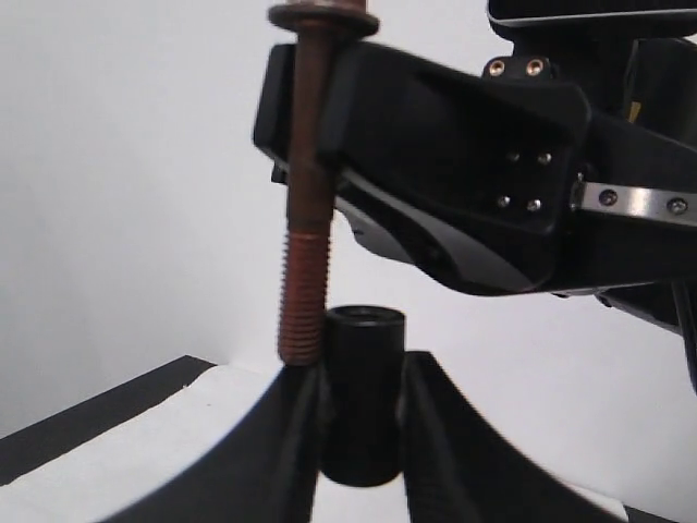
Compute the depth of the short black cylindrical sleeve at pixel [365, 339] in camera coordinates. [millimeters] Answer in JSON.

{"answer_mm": 102}

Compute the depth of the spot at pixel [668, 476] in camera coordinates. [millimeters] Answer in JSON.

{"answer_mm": 642}

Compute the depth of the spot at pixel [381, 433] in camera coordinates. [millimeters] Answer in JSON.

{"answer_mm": 104}

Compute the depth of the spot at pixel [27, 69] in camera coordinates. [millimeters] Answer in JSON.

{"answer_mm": 854}

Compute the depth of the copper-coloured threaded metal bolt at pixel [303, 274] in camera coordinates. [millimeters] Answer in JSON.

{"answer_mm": 99}

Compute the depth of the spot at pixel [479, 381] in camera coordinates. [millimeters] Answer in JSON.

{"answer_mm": 699}

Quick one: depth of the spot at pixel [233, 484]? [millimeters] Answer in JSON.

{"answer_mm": 68}

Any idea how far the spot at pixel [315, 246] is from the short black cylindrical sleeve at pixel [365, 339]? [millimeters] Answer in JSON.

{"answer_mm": 20}

